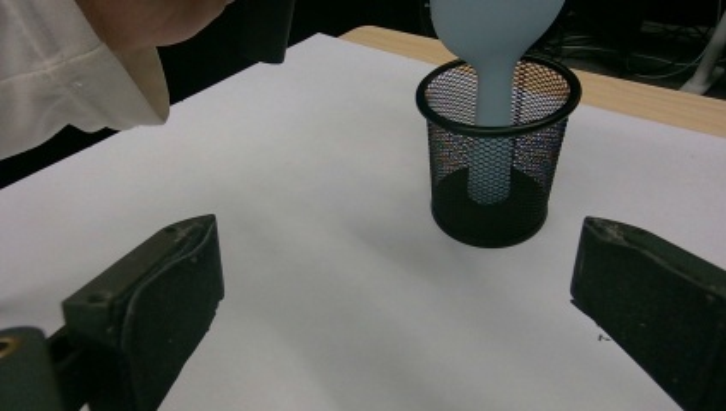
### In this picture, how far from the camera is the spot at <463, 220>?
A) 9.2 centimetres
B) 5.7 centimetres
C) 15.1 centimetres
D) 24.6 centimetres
D)

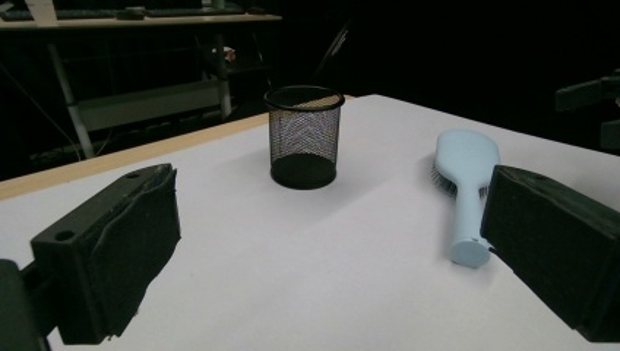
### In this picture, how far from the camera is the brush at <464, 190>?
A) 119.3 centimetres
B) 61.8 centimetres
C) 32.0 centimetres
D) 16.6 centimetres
C)

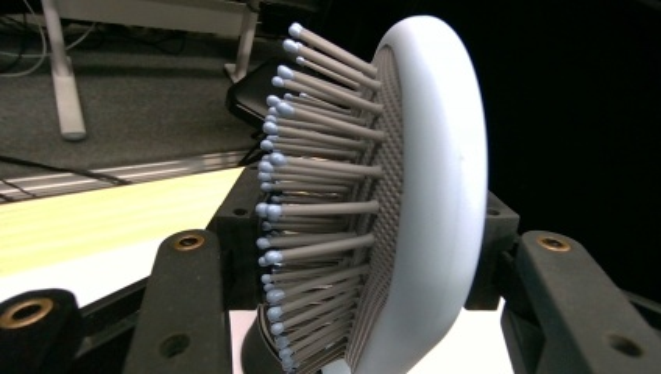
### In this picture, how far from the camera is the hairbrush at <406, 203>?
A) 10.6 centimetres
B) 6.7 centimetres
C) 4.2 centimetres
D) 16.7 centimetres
B)

